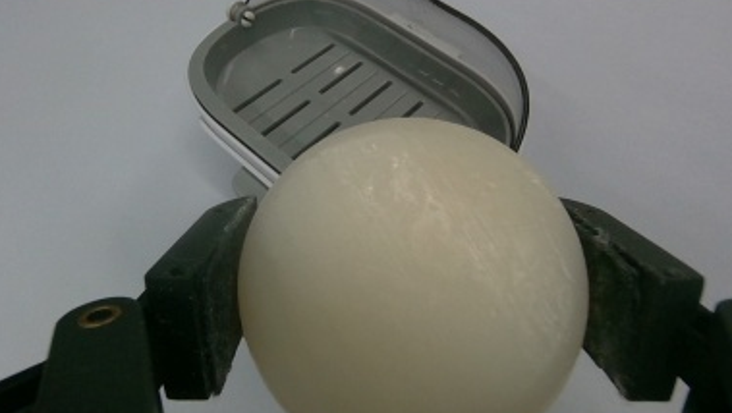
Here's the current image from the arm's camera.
What's the distance from my viewpoint to the round cream-white soap bar located at 412,280? Use inches. No need to be exact.
roughly 3 inches

Estimate the distance from the camera to point 87,265. Use inches. No need to be exact.
roughly 8 inches

what is distance of point 360,110 to the camera
Use inches. No need to be exact.
roughly 7 inches

please estimate depth for point 337,91
Use inches. No need to be exact.
roughly 7 inches

How much distance lies between the round cream-white soap bar located at 412,280 and point 337,91, point to point? Use inches. No need to be exact.
roughly 5 inches

Depth check: which is nearer the camera, point 269,166 or point 337,269?
point 337,269

